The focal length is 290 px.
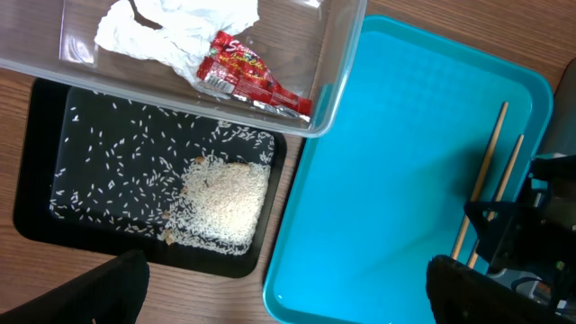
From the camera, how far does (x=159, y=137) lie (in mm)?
348

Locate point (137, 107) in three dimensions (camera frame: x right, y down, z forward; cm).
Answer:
(-17.7, -6.5, 34.0)

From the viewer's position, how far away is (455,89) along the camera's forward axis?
37.9 cm

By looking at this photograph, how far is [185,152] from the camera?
35.4 cm

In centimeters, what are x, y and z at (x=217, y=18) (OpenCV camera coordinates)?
(-7.7, -15.5, 31.2)

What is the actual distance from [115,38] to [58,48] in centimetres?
6.8

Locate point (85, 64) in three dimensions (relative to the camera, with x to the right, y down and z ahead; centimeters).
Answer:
(-22.7, -11.0, 32.3)

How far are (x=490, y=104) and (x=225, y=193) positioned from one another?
368 millimetres

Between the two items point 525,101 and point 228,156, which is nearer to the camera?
point 228,156

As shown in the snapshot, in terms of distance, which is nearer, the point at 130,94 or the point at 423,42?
the point at 130,94

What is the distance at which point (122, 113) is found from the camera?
339 mm

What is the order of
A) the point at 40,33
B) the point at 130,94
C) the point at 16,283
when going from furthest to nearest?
1. the point at 16,283
2. the point at 40,33
3. the point at 130,94

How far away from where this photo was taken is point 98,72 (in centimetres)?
32.6

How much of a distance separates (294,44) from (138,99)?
0.612ft

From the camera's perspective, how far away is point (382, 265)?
1.338 ft

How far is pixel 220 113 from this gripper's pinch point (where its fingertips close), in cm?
20.5

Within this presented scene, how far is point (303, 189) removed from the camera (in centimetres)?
37.8

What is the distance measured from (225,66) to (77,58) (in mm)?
165

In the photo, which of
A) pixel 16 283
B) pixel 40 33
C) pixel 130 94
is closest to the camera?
pixel 130 94

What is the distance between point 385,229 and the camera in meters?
0.400

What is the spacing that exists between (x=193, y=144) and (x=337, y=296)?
0.934 feet

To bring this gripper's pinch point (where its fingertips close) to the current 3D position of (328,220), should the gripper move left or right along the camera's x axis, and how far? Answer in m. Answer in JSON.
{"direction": "right", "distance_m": 0.053}

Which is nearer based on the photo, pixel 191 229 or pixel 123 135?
pixel 123 135

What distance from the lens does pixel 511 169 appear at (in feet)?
1.321

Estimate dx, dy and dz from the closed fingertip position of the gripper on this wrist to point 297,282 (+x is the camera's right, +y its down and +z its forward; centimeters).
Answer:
(1.2, 12.9, 30.3)

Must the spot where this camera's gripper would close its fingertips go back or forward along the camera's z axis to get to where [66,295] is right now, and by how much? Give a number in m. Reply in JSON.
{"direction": "back", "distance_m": 0.032}

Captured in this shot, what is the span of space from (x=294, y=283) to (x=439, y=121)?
290 millimetres
